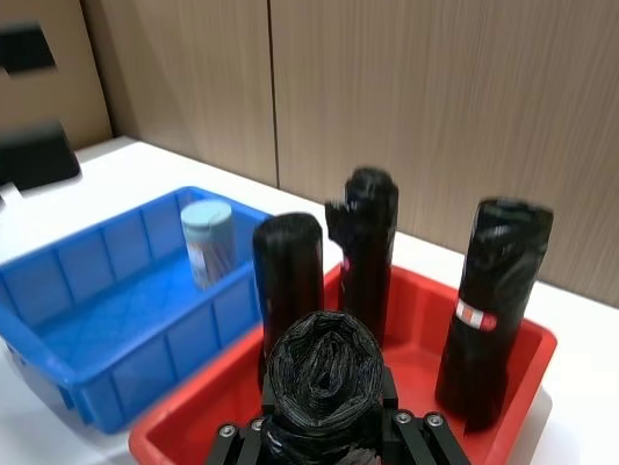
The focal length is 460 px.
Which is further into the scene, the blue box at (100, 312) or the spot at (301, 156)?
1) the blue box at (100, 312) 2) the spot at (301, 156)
2)
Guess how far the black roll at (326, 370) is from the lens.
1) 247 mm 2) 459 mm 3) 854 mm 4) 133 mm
4)
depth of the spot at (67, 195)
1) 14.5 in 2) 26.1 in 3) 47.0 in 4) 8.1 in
2)
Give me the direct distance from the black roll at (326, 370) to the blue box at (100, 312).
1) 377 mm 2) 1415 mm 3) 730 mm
1)
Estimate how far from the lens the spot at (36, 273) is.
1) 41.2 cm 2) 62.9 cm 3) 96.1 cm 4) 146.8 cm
1)
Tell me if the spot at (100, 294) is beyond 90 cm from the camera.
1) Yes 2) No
2)
